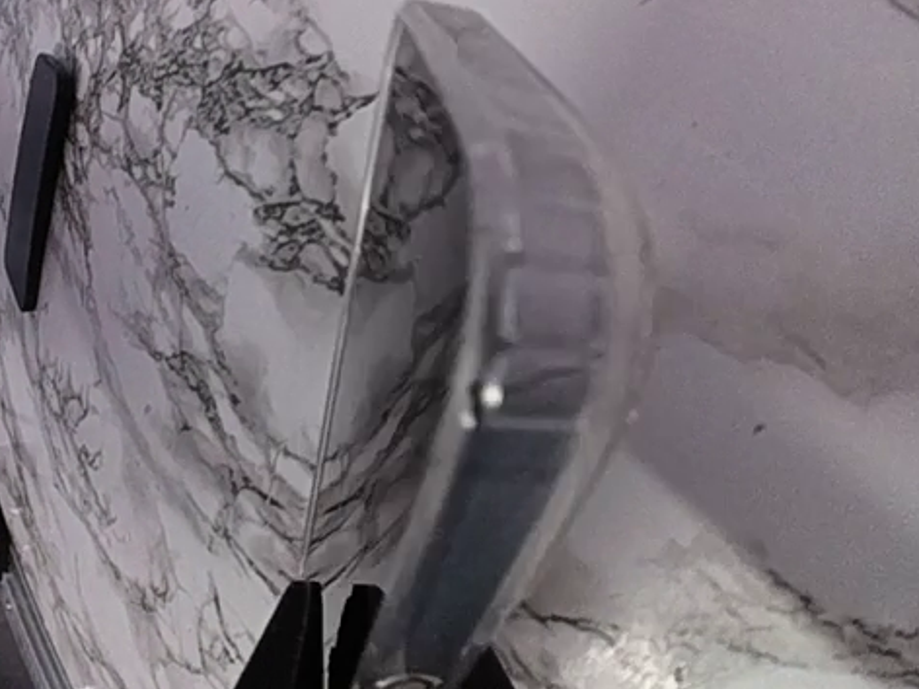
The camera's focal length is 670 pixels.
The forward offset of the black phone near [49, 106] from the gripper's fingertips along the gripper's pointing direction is 273 mm.
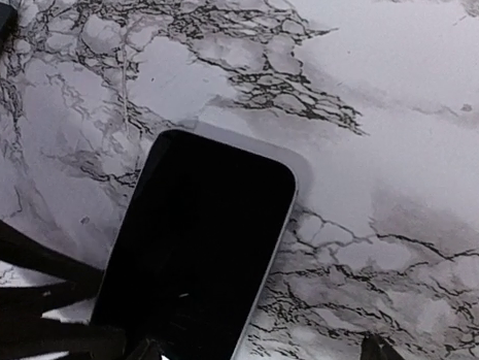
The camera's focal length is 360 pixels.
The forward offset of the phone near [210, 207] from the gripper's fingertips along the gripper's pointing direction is 72 mm.
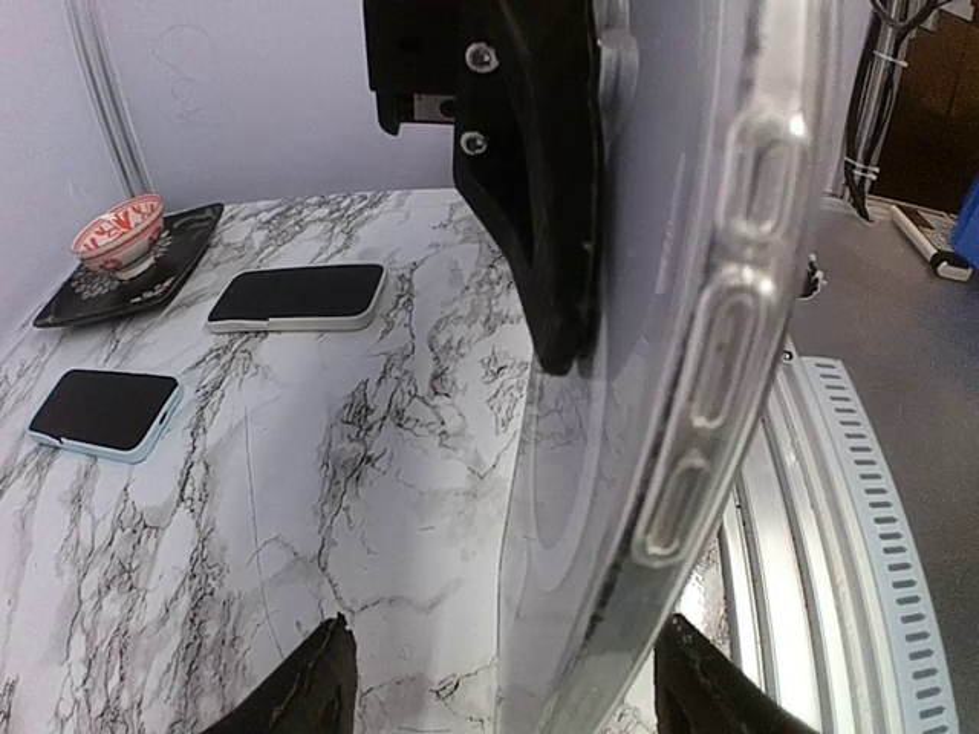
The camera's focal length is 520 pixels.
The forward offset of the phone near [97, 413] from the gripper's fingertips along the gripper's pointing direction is 204 mm.
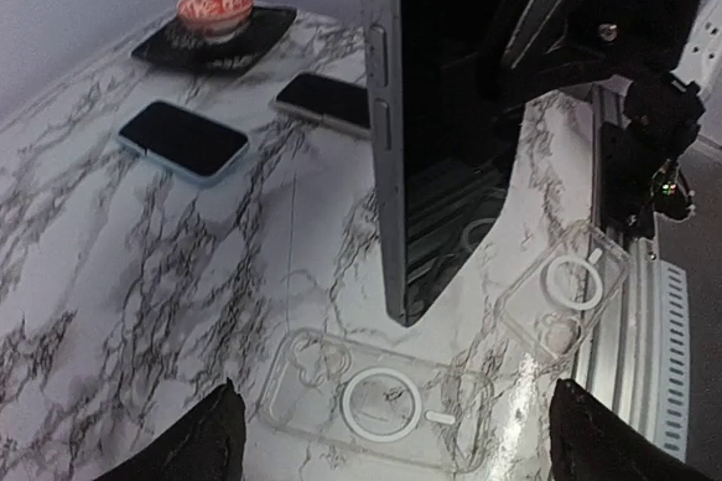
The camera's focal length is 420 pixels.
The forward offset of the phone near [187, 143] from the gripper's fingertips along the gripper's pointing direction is 315 mm.
